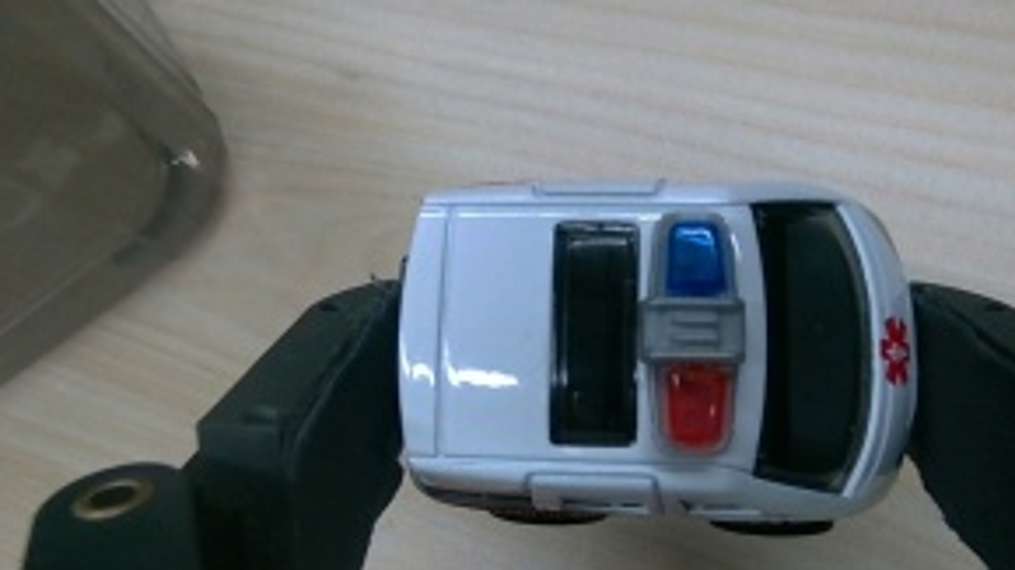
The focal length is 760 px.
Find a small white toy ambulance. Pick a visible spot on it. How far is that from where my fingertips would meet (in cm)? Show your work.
Where the fingertips would meet: pixel (646, 323), depth ≈ 11.2 cm
Small white toy ambulance: pixel (754, 393), depth ≈ 7.5 cm
Forward = object depth − fingertip depth = 7.5 − 11.2 = -3.7 cm
Right of the fingertips ≈ 0.8 cm
Down from the fingertips ≈ 0.5 cm
Distance = √(forward² + right² + down²) = √((-3.7)² + 0.8² + 0.5²) = 3.8 cm
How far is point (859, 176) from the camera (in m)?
0.168
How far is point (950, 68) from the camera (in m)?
0.173
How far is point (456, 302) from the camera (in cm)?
7.8
